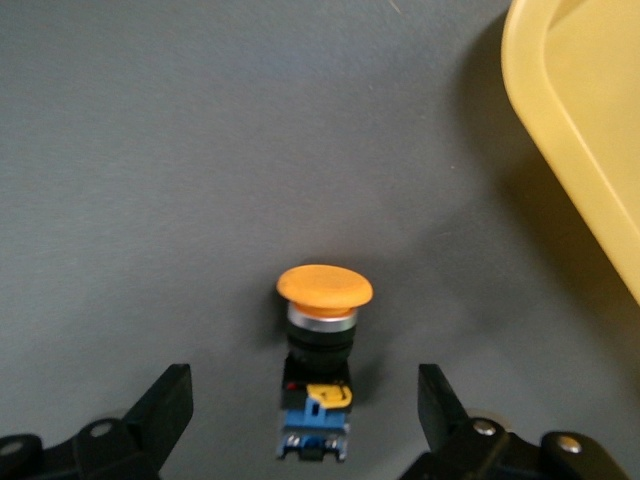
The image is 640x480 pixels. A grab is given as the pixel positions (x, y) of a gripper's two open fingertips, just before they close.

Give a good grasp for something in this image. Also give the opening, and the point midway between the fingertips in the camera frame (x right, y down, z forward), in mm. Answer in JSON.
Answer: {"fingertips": [[261, 349], [373, 351]], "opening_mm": 52, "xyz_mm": [-3, 50, 180]}

